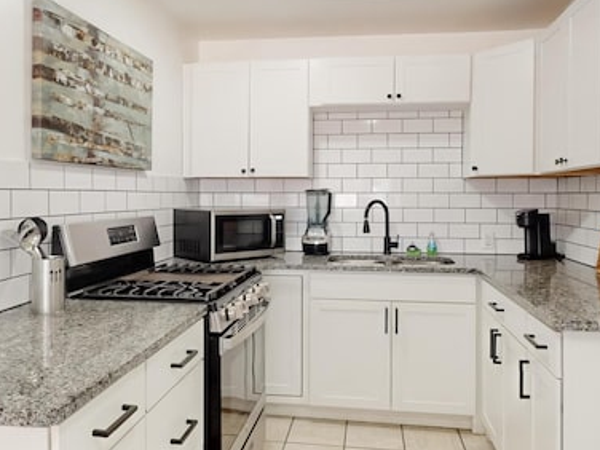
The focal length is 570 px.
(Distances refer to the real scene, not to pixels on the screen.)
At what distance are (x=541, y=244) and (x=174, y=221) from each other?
218 cm

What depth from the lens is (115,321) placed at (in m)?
1.76

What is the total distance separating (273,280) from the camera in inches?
131

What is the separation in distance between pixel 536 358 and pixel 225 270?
1.44m

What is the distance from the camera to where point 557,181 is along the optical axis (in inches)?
147

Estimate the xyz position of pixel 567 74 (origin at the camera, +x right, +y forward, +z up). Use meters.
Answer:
(1.20, 2.65, 0.69)

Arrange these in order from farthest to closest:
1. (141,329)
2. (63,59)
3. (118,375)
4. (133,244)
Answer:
(133,244) → (63,59) → (141,329) → (118,375)

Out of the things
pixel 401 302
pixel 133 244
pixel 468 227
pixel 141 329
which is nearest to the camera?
pixel 141 329

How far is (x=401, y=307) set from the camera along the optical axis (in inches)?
127

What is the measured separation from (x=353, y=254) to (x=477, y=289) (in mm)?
894

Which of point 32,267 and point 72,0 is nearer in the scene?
point 32,267

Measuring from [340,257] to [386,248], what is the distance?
33 cm

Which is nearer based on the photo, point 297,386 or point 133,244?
point 133,244

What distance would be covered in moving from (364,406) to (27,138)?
2.29 m

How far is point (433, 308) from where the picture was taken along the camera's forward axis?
3.21 metres

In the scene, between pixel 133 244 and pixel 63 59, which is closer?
pixel 63 59

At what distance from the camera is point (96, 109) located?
2377 millimetres

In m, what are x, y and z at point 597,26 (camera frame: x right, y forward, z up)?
(1.15, 2.27, 0.77)

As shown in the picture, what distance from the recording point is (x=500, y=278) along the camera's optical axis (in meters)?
2.82

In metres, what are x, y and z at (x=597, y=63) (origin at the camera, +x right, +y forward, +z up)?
(1.15, 2.28, 0.63)

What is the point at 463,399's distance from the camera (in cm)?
323

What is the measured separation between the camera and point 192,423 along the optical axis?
194 centimetres

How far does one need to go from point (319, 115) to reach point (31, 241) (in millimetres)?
2403
